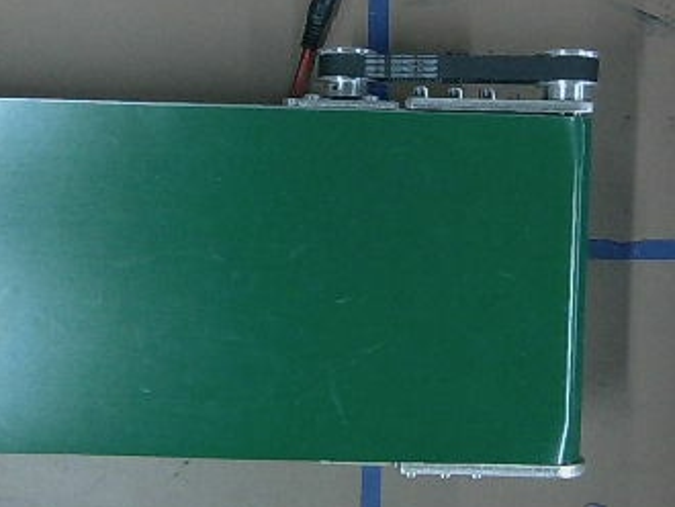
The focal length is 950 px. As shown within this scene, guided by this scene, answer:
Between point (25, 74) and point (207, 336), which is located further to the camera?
point (25, 74)

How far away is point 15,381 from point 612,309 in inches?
11.01

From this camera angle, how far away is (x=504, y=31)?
45.3 centimetres

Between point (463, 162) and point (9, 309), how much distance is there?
0.20 m

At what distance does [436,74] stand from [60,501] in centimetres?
28.1

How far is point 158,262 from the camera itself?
409 mm

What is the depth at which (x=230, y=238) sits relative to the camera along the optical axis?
40.6 cm

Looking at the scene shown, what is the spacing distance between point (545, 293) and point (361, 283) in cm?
7.9

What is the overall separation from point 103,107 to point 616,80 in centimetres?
24.2

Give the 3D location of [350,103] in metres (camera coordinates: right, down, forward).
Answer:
(0.006, -0.064, 0.402)

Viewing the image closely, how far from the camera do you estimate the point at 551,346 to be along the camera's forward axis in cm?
40.2

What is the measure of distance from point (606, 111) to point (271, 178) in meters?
0.17

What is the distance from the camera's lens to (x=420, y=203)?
0.40 meters

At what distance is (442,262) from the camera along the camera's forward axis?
1.317 feet

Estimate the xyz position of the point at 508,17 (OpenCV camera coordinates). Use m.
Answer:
(0.083, -0.115, 0.452)

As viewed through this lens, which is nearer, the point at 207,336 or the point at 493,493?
the point at 207,336

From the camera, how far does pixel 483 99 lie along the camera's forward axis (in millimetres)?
396

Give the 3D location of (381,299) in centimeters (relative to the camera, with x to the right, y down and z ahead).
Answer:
(1.9, 2.0, 40.5)

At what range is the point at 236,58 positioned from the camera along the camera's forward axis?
1.506 ft

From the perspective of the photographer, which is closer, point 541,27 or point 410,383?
point 410,383

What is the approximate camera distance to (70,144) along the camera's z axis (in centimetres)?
40.5
